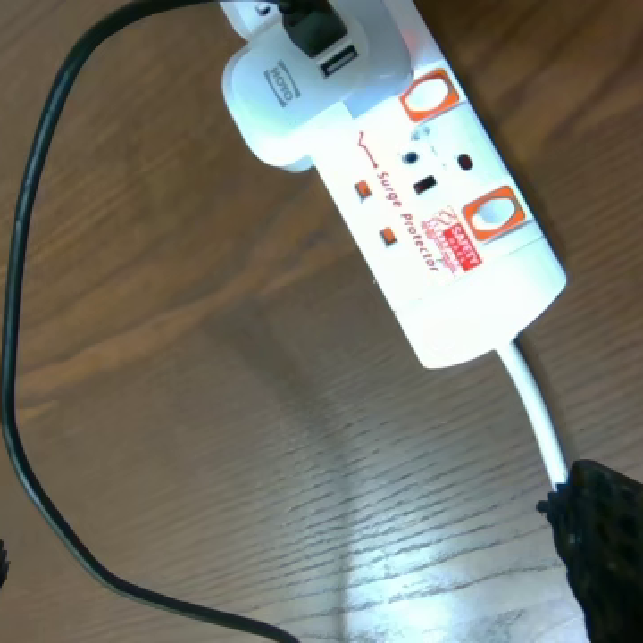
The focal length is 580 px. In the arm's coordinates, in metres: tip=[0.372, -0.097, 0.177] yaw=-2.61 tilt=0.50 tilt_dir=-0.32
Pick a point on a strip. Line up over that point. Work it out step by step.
Strip: at (440, 204)
Spot straight below the gripper: (385, 372)
Offset right in the picture ≈ 0.023 m
Offset up in the picture ≈ 0.073 m
Picture right, in the arm's axes = (cos(yaw), sin(yaw)) = (cos(-2.61), sin(-2.61)) = (-0.862, -0.507)
Picture up, in the arm's axes = (-sin(yaw), cos(yaw)) = (0.507, -0.862)
Move = offset right · picture right + offset up · picture up = 0.023 · (-0.862, -0.507) + 0.073 · (0.507, -0.862) = (0.017, -0.075) m
New position = tip + move = (0.372, -0.097) + (0.017, -0.075) = (0.389, -0.172) m
Length of the move = √(0.017² + (-0.075)²) = 0.077 m
Lined up to begin with (within 0.02 m)? 0.077 ≥ 0.02, so no
